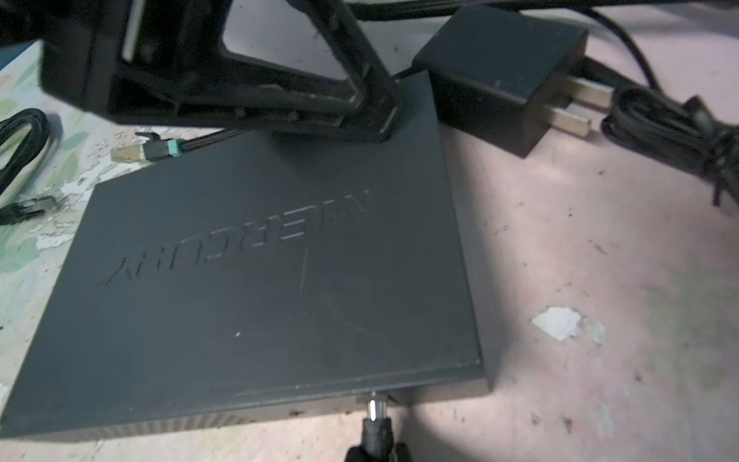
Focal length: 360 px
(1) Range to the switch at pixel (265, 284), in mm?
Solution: Depth: 115 millimeters.
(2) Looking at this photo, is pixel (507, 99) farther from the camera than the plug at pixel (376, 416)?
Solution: yes
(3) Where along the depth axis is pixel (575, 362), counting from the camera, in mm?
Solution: Approximately 93 millimeters.
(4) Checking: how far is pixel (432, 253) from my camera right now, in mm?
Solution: Roughly 99 millimeters.
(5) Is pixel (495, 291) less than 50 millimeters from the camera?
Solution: no
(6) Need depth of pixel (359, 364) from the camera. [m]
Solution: 0.091 meters or so.
